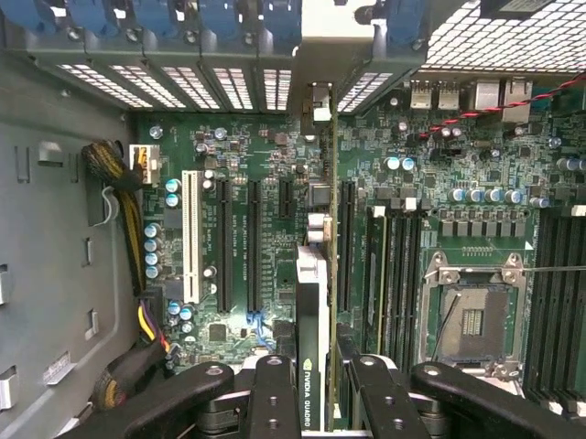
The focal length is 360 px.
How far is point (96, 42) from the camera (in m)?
0.12
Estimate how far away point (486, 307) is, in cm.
25.8
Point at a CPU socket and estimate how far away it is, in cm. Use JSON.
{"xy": [472, 321], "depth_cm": 26.0}
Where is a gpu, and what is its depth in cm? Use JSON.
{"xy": [314, 302], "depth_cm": 12.8}
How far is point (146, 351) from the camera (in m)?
0.19
